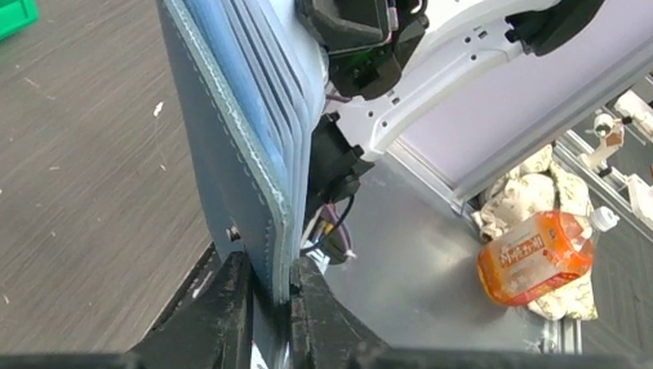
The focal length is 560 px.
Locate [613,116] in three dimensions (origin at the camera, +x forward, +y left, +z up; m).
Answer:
(1.294, -0.631, 0.150)

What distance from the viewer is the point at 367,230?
790 millimetres

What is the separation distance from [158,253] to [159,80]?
9.97 inches

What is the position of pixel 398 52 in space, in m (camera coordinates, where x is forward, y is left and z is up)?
(0.383, -0.047, 0.089)

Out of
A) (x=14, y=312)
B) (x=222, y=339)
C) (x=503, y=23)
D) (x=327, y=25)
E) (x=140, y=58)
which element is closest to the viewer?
(x=222, y=339)

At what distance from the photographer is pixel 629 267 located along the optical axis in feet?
10.93

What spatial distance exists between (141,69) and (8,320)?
370 millimetres

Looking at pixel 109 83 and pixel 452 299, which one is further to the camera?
pixel 452 299

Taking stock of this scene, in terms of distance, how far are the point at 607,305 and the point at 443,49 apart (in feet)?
9.15

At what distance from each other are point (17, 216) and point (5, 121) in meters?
0.11

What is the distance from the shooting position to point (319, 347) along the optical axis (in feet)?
0.27

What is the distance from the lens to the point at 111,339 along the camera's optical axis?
486mm

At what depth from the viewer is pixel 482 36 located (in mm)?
547

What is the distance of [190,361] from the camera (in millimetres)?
75

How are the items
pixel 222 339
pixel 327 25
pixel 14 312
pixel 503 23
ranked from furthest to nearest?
1. pixel 503 23
2. pixel 14 312
3. pixel 327 25
4. pixel 222 339

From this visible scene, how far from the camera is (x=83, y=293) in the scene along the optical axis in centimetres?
49.3

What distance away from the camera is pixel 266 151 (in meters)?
0.12

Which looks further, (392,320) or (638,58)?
(638,58)

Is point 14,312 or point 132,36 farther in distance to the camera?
point 132,36

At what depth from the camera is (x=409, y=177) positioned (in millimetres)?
931

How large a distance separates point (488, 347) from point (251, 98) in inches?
30.13

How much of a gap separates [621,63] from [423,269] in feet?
1.26

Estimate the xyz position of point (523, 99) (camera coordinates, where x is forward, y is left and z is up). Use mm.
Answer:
(864, -291, 126)
